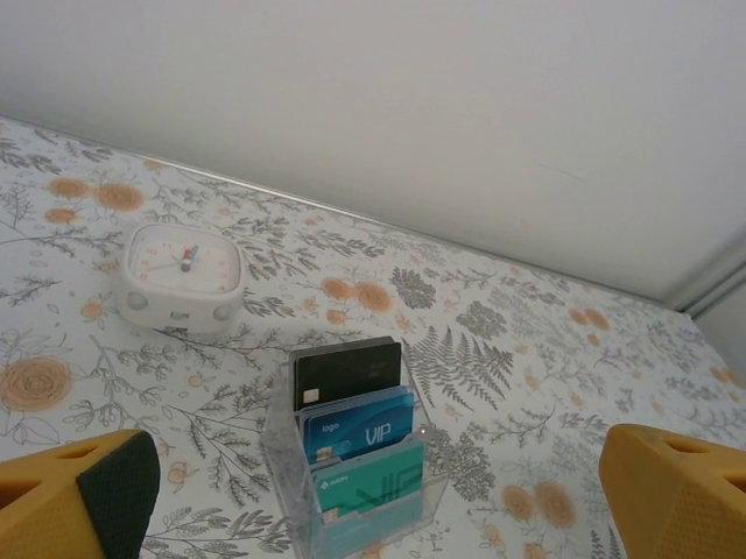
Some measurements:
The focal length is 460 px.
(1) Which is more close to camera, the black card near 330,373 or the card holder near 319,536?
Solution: the card holder
